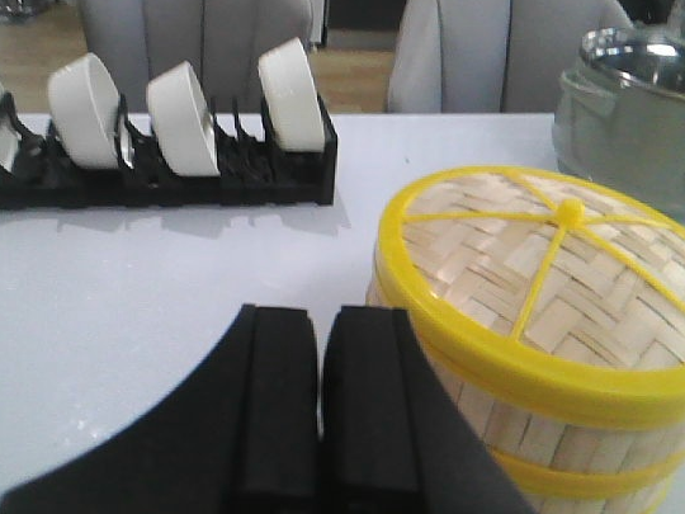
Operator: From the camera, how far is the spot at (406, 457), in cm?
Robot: Roughly 7.7 cm.
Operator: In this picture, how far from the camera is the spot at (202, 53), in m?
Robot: It's about 1.394 m away.
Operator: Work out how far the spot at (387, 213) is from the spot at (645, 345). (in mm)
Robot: Approximately 166 mm.
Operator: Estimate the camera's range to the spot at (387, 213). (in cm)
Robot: The spot at (387, 213) sits about 41.1 cm away.
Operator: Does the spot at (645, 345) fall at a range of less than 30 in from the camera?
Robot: yes
